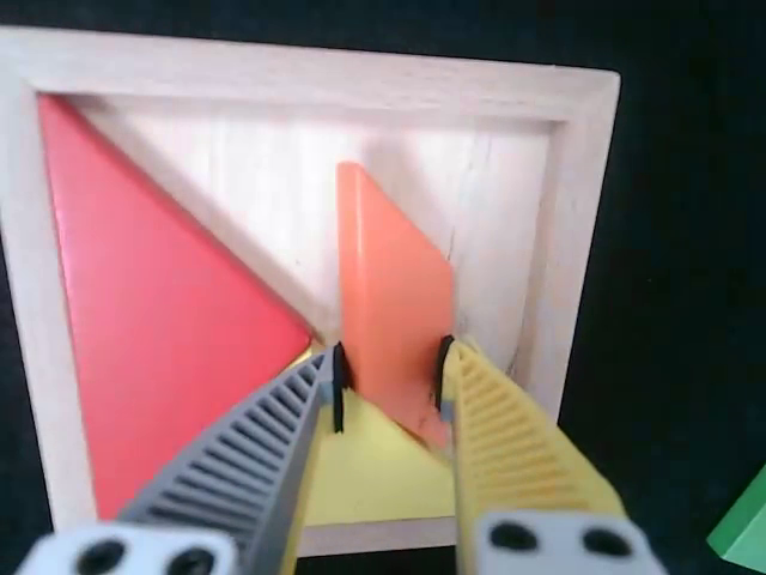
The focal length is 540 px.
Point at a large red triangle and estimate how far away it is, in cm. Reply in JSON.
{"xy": [145, 325], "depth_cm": 11.9}
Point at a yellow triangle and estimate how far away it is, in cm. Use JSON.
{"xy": [372, 468], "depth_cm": 13.9}
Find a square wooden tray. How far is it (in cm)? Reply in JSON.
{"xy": [301, 72], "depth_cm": 11.0}
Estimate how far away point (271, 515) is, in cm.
8.2
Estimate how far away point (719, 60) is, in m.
0.119
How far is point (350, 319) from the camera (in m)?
0.126
